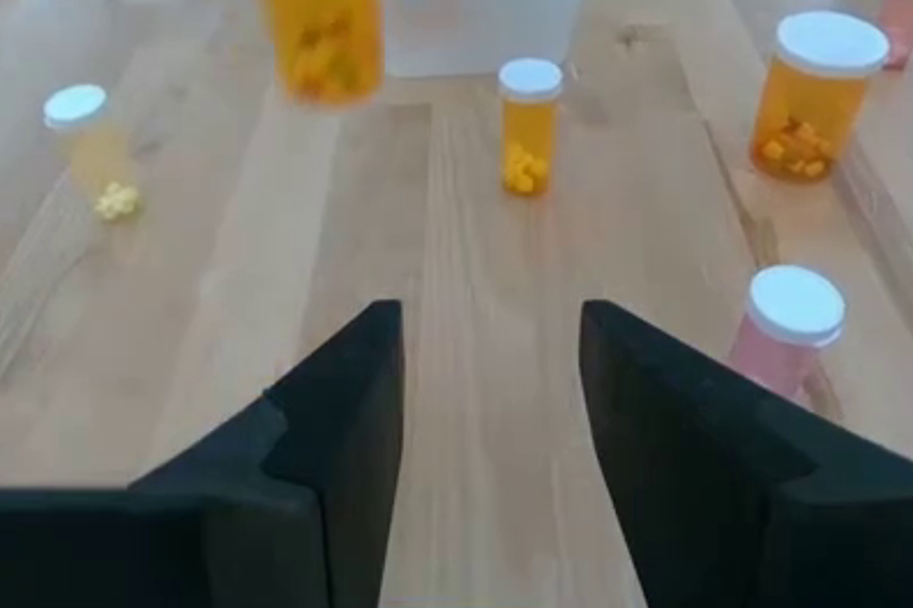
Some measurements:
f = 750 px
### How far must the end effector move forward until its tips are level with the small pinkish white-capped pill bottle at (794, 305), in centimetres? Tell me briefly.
9.9 cm ahead.

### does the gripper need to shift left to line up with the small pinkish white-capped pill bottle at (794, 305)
nope

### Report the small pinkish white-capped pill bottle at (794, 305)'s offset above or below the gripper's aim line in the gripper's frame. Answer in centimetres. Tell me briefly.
The gripper should go 4.6 cm down.

